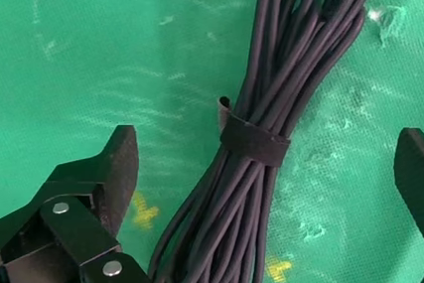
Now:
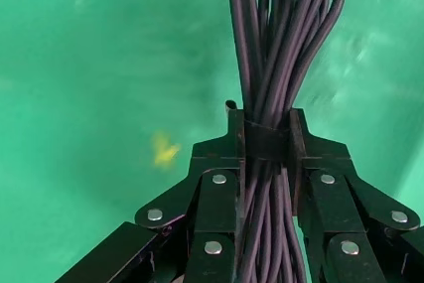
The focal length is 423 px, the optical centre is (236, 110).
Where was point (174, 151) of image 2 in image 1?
[150, 215]
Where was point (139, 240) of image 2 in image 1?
on the gripper
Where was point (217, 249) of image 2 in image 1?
on the gripper
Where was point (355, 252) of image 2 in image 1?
on the gripper
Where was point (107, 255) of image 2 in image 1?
on the gripper
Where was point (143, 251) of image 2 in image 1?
on the gripper
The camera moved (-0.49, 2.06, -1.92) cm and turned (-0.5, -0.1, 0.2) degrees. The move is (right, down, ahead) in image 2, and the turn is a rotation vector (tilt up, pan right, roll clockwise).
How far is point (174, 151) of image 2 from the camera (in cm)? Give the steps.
Match in image 1: (150, 215)
Lens distortion: small
Corrected for the turn = (150, 215) rotated by (0.5, 0.1, -0.2) degrees = (151, 211)
Shift in y = 211 - 151 = 60 px
Pixels from centre = 211 - 110 = 101 px
Depth = (focal length × move down - pixels from centre × move ahead) / shift = (423 × 2.06 - 101 × (-1.92)) / 60 = (871.38 - (-193.92)) / 60 = 1065.3 / 60 = 17.8 cm
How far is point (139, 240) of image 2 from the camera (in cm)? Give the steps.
Match in image 1: it moves with the camera, so can't triangulate
Estimated depth ≈ 9.5 cm
